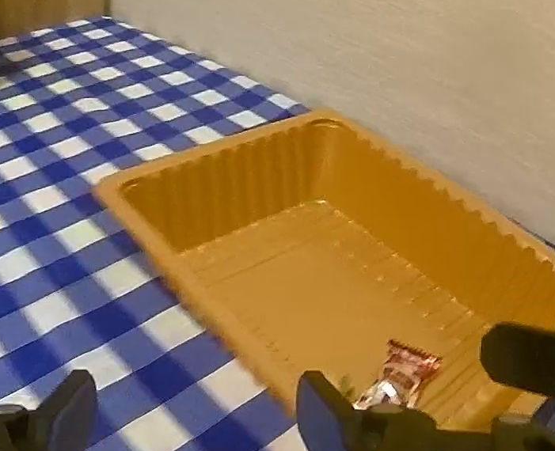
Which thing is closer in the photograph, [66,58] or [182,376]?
[182,376]

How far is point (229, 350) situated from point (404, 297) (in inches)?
5.16

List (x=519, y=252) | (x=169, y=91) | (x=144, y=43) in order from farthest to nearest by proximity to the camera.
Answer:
1. (x=144, y=43)
2. (x=169, y=91)
3. (x=519, y=252)

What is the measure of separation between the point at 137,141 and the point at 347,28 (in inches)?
8.78

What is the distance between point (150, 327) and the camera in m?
0.35

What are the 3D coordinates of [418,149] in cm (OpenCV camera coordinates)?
(13.2, -7.1, 53.5)

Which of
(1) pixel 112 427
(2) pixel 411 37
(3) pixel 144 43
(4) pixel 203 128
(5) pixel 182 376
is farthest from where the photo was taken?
(3) pixel 144 43

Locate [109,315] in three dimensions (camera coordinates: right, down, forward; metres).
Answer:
(-0.104, 0.056, 0.353)

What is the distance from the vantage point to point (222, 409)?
0.31 metres

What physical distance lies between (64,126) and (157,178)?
0.20 metres

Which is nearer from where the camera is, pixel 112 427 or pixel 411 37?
pixel 112 427

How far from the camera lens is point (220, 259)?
0.41m

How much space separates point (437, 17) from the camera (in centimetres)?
46.8

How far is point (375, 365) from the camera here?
35.1 centimetres

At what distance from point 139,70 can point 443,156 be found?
13.38 inches

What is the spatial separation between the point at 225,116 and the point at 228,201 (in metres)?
0.17

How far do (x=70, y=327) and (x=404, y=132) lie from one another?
0.35m

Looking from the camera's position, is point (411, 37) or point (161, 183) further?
point (411, 37)

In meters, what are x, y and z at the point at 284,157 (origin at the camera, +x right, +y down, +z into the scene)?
(0.006, -0.051, 0.441)

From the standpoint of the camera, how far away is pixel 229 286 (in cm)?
38.7

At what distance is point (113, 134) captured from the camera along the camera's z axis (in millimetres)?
518

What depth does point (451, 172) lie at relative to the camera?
1.707 feet

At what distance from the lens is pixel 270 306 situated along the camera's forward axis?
1.242 feet
